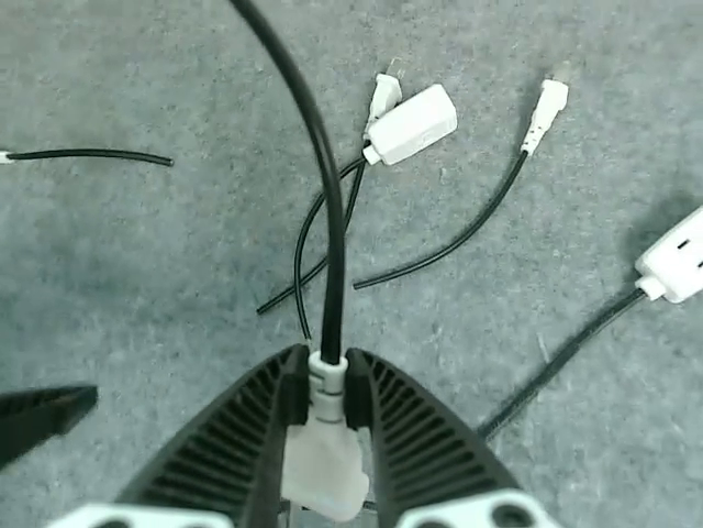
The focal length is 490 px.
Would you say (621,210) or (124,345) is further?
(124,345)

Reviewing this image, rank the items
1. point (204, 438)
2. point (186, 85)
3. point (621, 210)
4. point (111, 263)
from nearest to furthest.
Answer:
1. point (204, 438)
2. point (621, 210)
3. point (111, 263)
4. point (186, 85)

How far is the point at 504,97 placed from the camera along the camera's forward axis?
0.297 metres

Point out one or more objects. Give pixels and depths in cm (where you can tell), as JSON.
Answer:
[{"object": "loose plug", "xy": [549, 99], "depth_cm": 27.2}, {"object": "white outlet socket", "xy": [412, 123], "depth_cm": 27.3}, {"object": "small plug", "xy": [383, 89], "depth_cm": 29.3}, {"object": "white two-prong plug", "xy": [324, 468]}]

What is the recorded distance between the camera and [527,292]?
0.260 metres

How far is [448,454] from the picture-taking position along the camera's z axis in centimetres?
8.9

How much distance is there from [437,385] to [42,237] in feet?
0.937

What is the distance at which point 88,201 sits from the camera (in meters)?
0.342

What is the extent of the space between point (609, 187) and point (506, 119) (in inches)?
2.73

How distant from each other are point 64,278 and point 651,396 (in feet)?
1.147

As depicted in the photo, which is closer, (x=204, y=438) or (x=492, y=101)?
(x=204, y=438)

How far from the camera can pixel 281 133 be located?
1.060 feet

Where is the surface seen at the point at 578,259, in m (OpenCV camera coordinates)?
(0.112, -0.003, 0.260)

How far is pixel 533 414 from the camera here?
24.2cm

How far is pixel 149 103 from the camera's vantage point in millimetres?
356

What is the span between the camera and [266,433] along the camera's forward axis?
0.097 metres

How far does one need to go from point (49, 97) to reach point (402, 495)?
16.63 inches

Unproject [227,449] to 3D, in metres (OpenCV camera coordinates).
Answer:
(-0.025, 0.033, 0.089)
